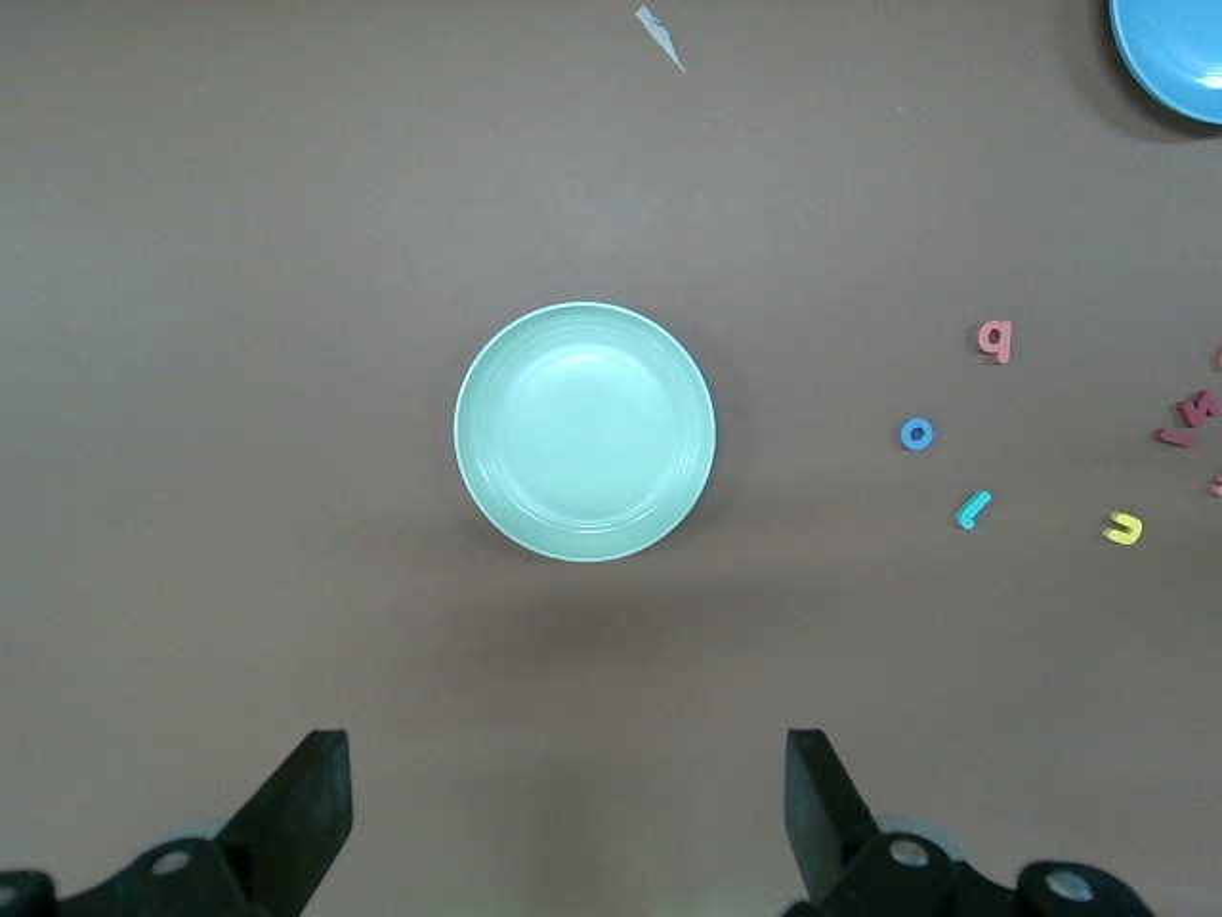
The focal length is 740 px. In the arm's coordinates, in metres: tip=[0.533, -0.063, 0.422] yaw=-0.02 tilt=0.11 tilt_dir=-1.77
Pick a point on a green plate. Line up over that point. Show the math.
Green plate: at (583, 415)
Where the gripper would land: (614, 441)
Offset right in the picture ≈ -0.023 m
Offset up in the picture ≈ 0.022 m
Picture right, in the arm's axes = (cos(yaw), sin(yaw)) = (cos(-0.02), sin(-0.02)) = (1.000, -0.020)
Picture up, in the arm's axes = (-sin(yaw), cos(yaw)) = (0.020, 1.000)
Move = offset right × picture right + offset up × picture up = -0.023 × (1.000, -0.020) + 0.022 × (0.020, 1.000) = (-0.023, 0.022) m
New position = tip + move = (0.533, -0.063) + (-0.023, 0.022) = (0.510, -0.041) m
Length of the move = √((-0.023)² + 0.022²) = 0.032 m
Lined up already (within 0.02 m)? 0.032 ≥ 0.02, so no
